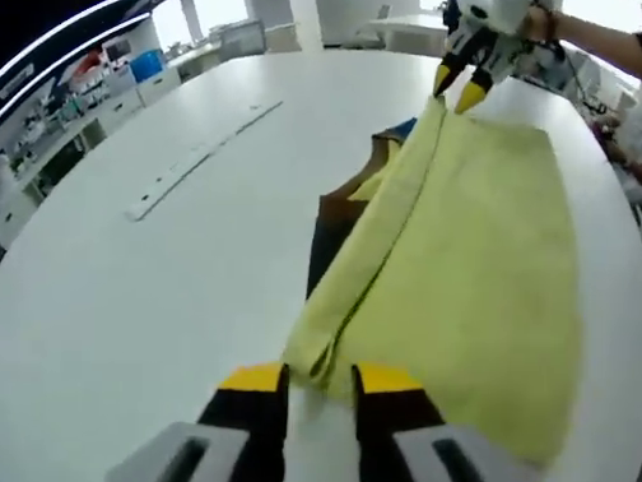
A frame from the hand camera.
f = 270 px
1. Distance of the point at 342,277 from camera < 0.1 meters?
Nope.
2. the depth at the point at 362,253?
Depth: 0.171 meters.
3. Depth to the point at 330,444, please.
Estimated at 0.111 meters.
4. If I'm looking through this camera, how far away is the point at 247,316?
0.167 meters or so.
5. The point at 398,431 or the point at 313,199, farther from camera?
It would be the point at 313,199.
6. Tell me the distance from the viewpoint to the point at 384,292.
Around 0.158 meters.
